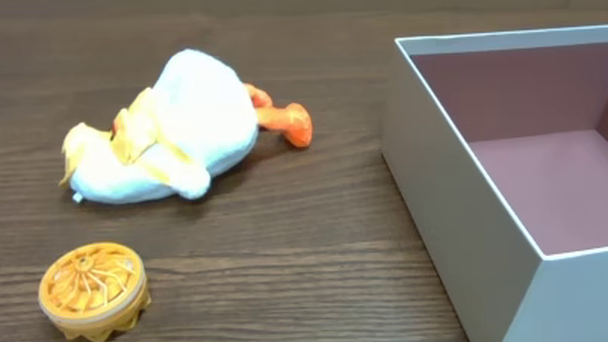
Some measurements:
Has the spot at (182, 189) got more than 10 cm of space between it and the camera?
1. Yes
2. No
1. Yes

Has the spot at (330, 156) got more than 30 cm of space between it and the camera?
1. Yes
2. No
1. Yes

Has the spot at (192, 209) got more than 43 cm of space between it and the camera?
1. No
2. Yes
1. No

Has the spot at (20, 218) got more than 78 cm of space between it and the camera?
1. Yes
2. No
2. No

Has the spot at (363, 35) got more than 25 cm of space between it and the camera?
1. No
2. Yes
2. Yes

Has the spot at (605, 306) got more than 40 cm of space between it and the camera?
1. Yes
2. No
2. No

